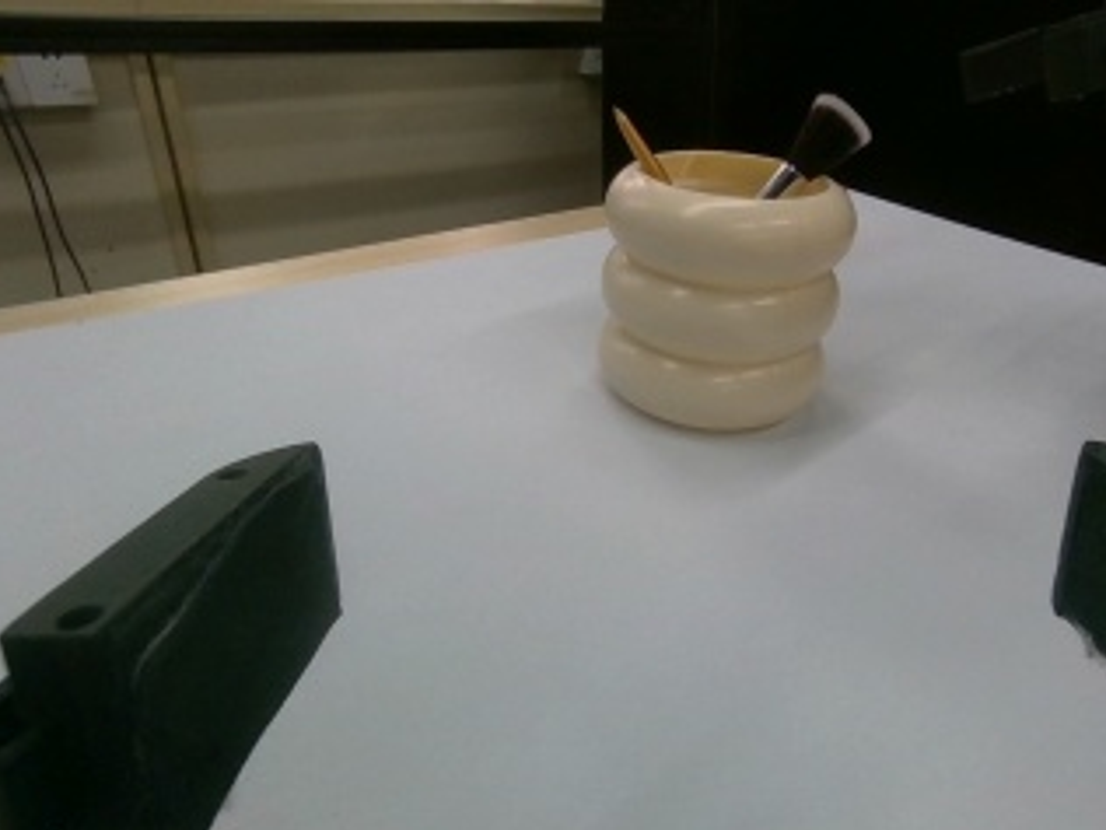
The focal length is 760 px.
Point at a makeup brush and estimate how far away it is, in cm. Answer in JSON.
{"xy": [834, 131], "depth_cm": 30.0}
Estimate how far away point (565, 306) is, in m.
0.43
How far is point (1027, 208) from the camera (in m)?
1.05
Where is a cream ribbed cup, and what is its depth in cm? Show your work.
Location: (715, 274)
Edges: (602, 285), (837, 296)
Apparent size = sqrt((837 - 602)**2 + (296 - 285)**2) = 235 px
Physical size ~ 9.6 cm
Depth = focal length * physical size / apparent size = 760 * 9.6 / 235 = 31.0 cm
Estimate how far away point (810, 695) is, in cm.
21.2
